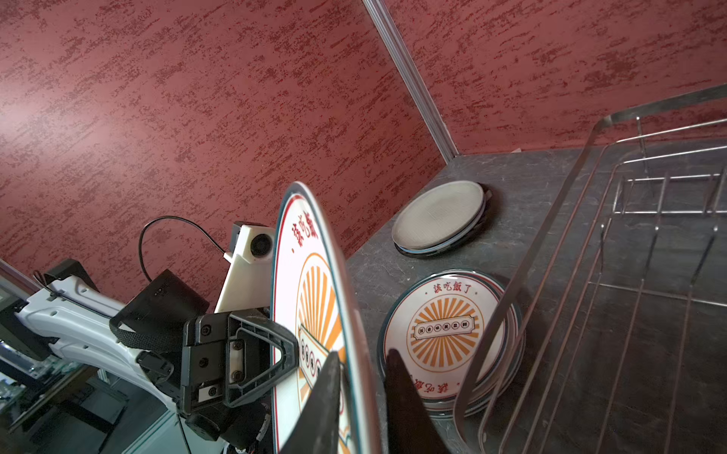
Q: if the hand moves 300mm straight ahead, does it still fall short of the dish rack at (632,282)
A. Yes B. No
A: B
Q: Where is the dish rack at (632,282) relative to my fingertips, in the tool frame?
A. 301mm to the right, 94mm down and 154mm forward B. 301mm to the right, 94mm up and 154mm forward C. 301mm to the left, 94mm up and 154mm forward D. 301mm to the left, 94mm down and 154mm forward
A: A
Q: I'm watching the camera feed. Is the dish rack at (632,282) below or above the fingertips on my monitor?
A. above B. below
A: A
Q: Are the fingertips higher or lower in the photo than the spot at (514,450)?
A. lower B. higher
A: B
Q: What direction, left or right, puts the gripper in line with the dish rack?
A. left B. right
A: B
